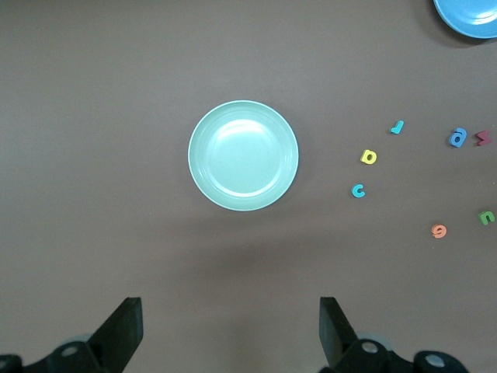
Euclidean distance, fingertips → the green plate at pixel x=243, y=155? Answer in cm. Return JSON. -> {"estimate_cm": 41.3}
